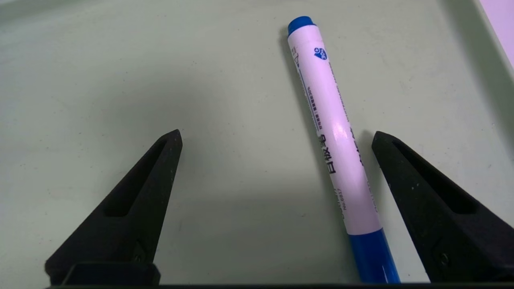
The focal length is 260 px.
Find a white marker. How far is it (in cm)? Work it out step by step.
Pixel: (333, 132)
Opposite edges: (324, 157), (357, 147)
Apparent size = √((357 − 324)² + (157 − 147)²) = 34 px
Real size ≈ 1.6 cm
Depth = focal length × real size ÷ apparent size = 260 × 1.6 ÷ 34 = 12.2 cm
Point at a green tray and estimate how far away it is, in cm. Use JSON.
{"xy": [120, 80], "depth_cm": 14.4}
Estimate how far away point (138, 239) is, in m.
0.076
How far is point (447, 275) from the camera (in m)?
0.076
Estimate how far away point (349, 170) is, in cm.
11.5
